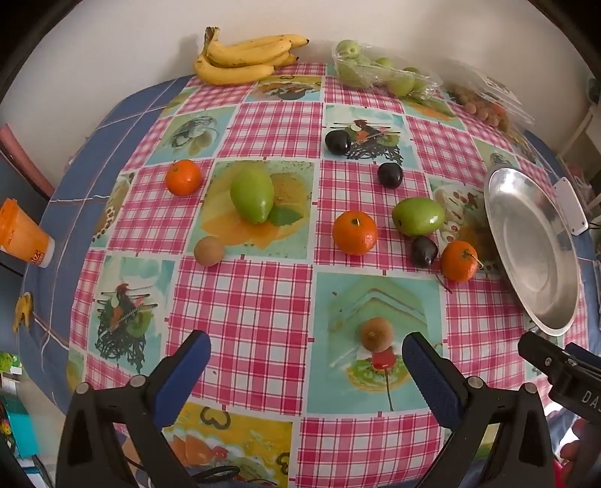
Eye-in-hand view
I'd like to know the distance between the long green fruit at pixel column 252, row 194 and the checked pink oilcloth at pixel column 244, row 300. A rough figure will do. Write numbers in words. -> nine centimetres
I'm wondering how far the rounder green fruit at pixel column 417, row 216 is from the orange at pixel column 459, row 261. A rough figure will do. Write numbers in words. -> five centimetres
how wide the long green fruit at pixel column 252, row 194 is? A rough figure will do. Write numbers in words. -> four centimetres
